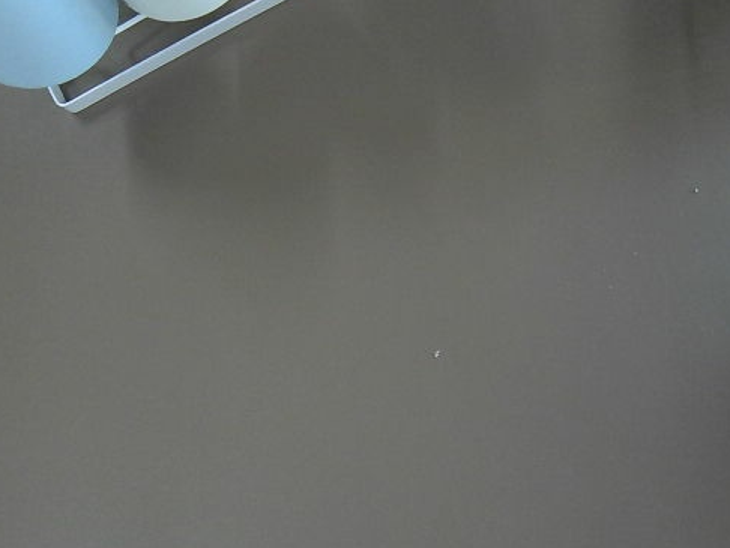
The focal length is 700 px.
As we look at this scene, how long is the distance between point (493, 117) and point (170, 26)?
7.81 inches

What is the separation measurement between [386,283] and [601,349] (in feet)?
0.410

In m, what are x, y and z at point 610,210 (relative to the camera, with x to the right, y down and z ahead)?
(0.138, -0.036, 0.393)

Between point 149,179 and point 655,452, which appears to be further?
point 149,179

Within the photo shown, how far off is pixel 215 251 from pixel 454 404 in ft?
0.533

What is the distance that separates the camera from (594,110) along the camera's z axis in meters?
0.395

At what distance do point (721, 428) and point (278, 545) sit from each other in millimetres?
254

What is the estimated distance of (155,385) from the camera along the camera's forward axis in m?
0.406

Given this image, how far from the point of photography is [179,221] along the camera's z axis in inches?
16.09

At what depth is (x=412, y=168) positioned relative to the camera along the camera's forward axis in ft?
1.315

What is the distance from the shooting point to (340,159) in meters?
0.404

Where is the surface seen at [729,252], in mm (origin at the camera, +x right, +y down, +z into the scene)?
(202, -12, 387)

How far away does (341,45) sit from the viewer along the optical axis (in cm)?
40.6

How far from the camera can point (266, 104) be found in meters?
0.408

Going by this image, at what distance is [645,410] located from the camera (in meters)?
0.387

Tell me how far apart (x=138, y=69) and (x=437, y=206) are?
0.192 metres

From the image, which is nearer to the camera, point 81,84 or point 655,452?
point 655,452

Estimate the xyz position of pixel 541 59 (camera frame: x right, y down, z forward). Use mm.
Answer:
(101, -123, 398)

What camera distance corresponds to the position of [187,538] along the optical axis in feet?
1.315

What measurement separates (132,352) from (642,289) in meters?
0.292
